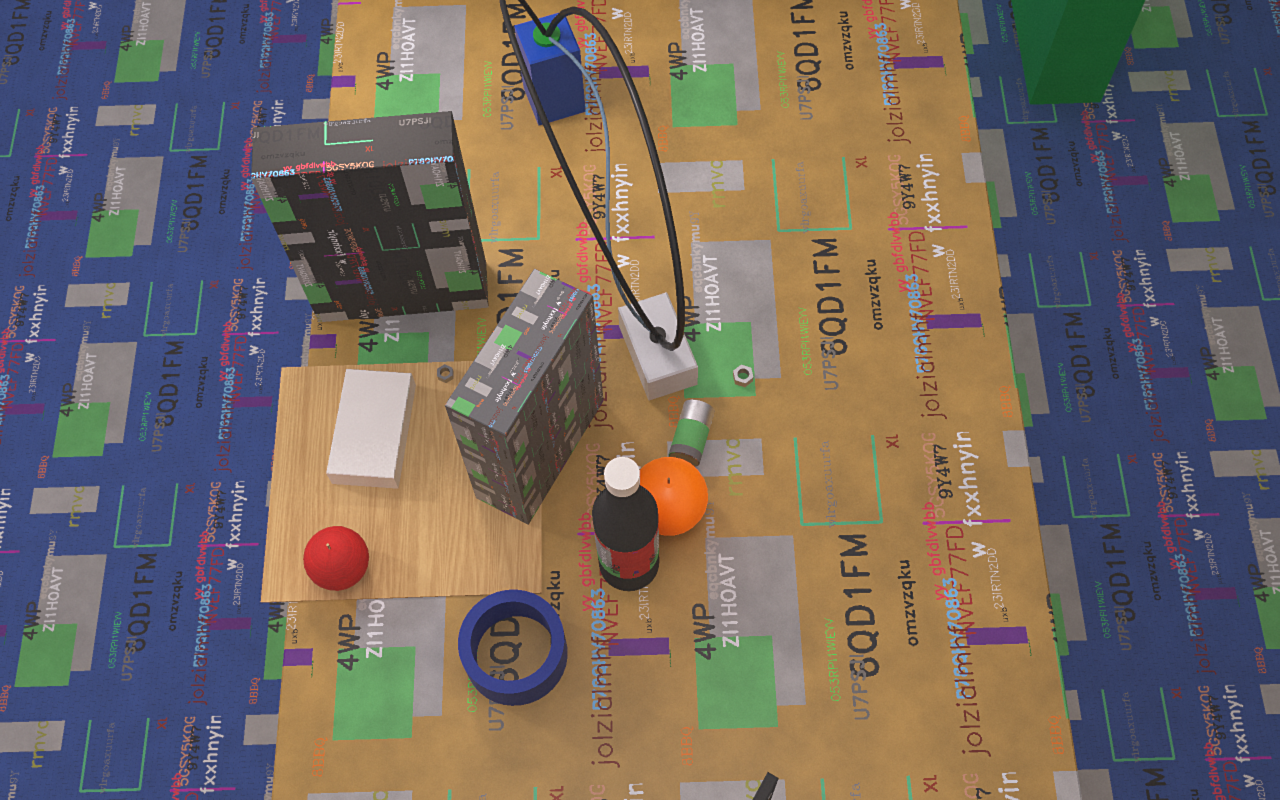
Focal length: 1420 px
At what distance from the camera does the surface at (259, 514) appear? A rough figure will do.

8 feet.

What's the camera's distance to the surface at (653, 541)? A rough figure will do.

That's 4 feet.

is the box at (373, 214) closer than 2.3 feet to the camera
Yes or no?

No.

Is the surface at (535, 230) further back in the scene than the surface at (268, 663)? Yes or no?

No.

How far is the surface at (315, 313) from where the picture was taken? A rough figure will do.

I'd say 5 feet.

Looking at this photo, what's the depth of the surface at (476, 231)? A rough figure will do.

It's 5 feet away.

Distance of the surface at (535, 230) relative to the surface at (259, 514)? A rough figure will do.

They're about 3 feet apart.

